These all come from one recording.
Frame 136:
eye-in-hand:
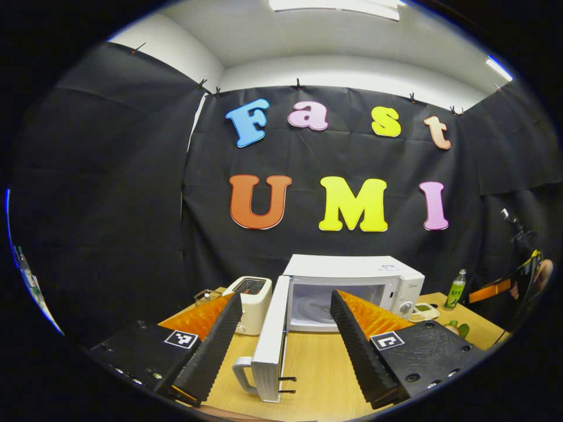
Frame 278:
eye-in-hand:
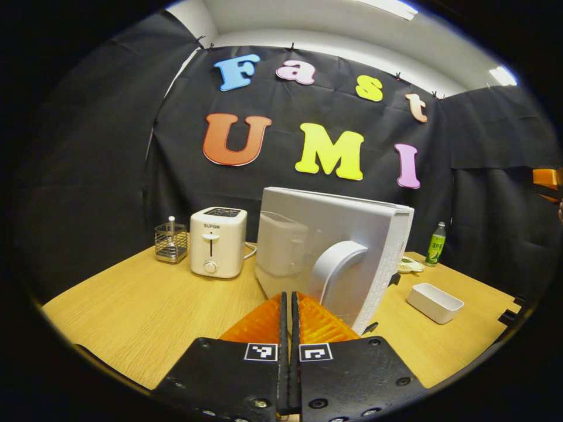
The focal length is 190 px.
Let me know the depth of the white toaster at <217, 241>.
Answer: 376 mm.
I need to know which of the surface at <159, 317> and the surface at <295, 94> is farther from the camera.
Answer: The surface at <295, 94>.
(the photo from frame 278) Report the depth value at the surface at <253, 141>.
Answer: 778 mm.
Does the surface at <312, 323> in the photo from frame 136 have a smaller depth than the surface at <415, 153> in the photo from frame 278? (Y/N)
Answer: Y.
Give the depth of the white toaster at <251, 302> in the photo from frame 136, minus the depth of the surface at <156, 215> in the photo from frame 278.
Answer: -312 mm.
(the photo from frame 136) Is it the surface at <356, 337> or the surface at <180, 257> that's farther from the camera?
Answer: The surface at <180, 257>.
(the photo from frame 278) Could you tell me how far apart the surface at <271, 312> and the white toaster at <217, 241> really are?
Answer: 299 mm.
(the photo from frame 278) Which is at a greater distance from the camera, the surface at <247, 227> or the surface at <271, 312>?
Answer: The surface at <247, 227>.
